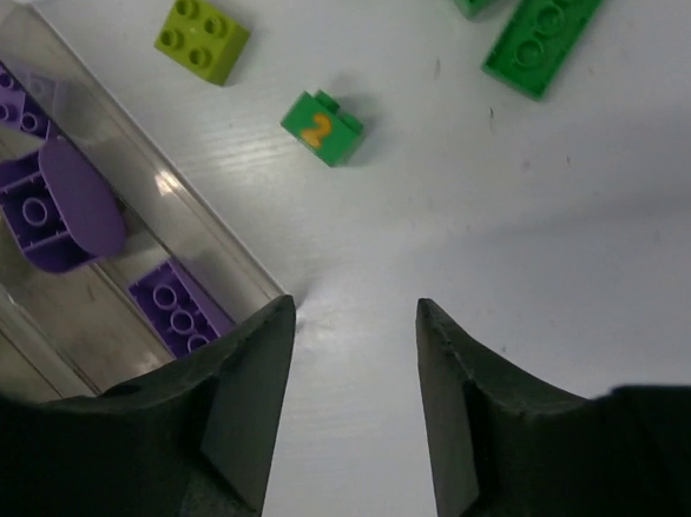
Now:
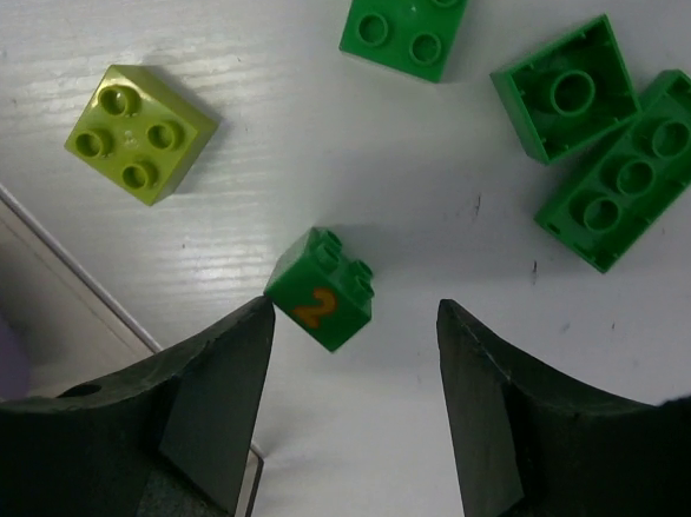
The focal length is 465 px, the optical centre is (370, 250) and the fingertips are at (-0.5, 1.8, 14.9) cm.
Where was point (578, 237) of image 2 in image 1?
[517, 76]
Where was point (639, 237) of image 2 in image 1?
[564, 68]
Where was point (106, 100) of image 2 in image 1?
[179, 6]
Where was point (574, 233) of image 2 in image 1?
[513, 74]
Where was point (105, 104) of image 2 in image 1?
[178, 9]
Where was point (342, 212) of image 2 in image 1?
[338, 84]
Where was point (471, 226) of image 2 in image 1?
[434, 84]
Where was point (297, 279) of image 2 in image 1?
[301, 110]
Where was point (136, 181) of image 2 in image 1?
[196, 60]
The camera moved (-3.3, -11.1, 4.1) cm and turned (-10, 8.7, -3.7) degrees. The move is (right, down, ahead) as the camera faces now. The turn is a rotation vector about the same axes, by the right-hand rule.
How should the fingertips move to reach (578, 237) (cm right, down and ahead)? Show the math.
In image 1: (517, 76)
Lens distortion: small
Without the rotation = (517, 76) rotated by (10, -8.7, 3.7) degrees = (465, -6)
Parallax in y = -6 − 237 = -243 px
Pixels from centre = -6 − 250 = -256 px
Depth = (focal length × move down − pixels from centre × move ahead) ÷ parallax = (465 × (-11.1) − (-256) × 4.1) ÷ (-243) = (-5161.5 − (-1049.6)) ÷ (-243) = -4111.9 ÷ (-243) = 16.9 cm
Right of the camera = (x − centre x) × depth ÷ focal length = (578 − 370) × 16.9 ÷ 465 = 7.6 cm
Down from the camera = (y − centre y) × depth ÷ focal length = (237 − 250) × 16.9 ÷ 465 = -0.5 cm
Offset = (right, down, depth) − fingertips = (7.6, -0.5, 16.9) − (-0.5, 1.8, 14.9) = (8.1, -2.3, 2.0) cm
Between the fingers? no
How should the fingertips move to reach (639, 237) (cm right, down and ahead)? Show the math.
In image 1: (564, 68)
Lens distortion: small
Without the rotation = (564, 68) rotated by (10, -8.7, 3.7) degrees = (512, -9)
Parallax in y = -9 − 237 = -246 px
Pixels from centre = -9 − 250 = -259 px
Depth = (focal length × move down − pixels from centre × move ahead) ÷ parallax = (465 × (-11.1) − (-259) × 4.1) ÷ (-246) = (-5161.5 − (-1061.9)) ÷ (-246) = -4099.6 ÷ (-246) = 16.7 cm
Right of the camera = (x − centre x) × depth ÷ focal length = (639 − 370) × 16.7 ÷ 465 = 9.7 cm
Down from the camera = (y − centre y) × depth ÷ focal length = (237 − 250) × 16.7 ÷ 465 = -0.5 cm
Offset = (right, down, depth) − fingertips = (9.7, -0.5, 16.7) − (-0.5, 1.8, 14.9) = (10.2, -2.3, 1.8) cm
Between the fingers? no
